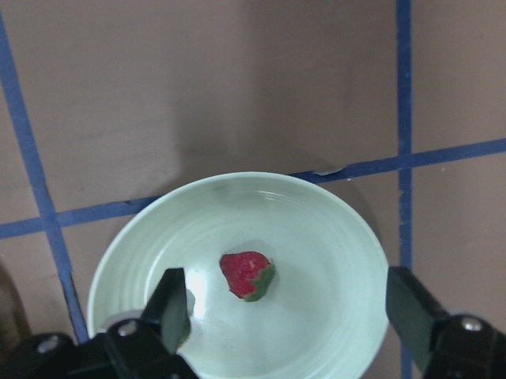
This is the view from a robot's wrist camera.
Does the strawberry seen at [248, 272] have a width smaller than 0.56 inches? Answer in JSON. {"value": false}
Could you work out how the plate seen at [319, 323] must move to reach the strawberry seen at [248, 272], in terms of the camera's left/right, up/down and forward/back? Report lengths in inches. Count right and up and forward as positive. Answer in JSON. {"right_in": -2.0, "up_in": 1.9, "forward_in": -1.8}
